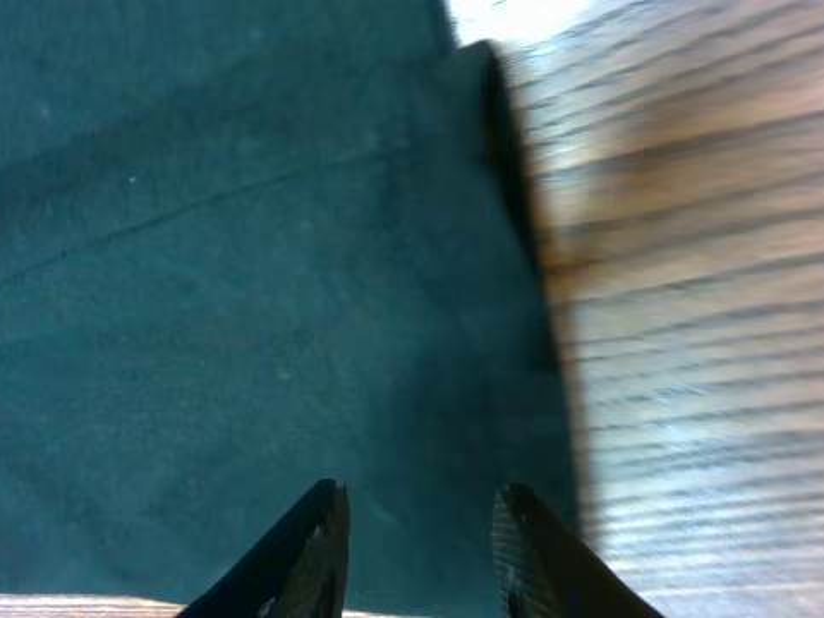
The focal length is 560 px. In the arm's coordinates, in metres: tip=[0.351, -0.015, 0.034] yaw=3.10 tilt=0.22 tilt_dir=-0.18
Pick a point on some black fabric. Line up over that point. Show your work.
Black fabric: pixel (208, 302)
Spot straight below the gripper: (459, 380)
Error right in the image ~ -0.067 m
Error up in the image ~ 0.013 m
Image right, in the arm's axes = (cos(yaw), sin(yaw)) = (cos(3.10), sin(3.10)) = (-0.999, 0.042)
Image up, in the arm's axes = (-sin(yaw), cos(yaw)) = (-0.042, -0.999)
Move = error right * image right + error up * image up = -0.067 * (-0.999, 0.042) + 0.013 * (-0.042, -0.999) = (0.066, -0.016) m
New position = tip + move = (0.351, -0.015) + (0.066, -0.016) = (0.417, -0.031) m
Distance to move = sqrt(0.066**2 + (-0.016)**2) = 0.068 m
Lined up before the move (within 0.02 m)? 0.068 >= 0.02, so no
